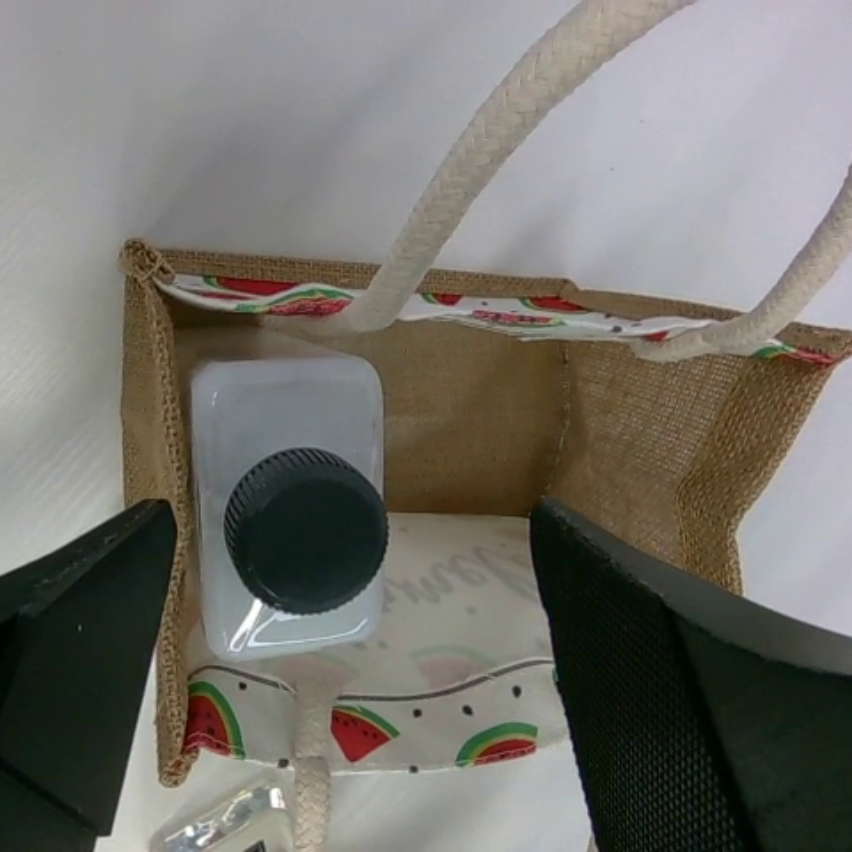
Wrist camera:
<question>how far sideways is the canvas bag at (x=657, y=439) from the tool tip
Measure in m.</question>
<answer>About 0.12 metres right.</answer>
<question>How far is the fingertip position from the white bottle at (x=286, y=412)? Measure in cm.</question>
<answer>Roughly 3 centimetres.</answer>
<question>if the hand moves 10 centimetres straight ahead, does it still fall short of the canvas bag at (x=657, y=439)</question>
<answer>No.</answer>
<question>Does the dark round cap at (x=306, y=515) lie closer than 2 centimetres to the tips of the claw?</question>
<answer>Yes.</answer>
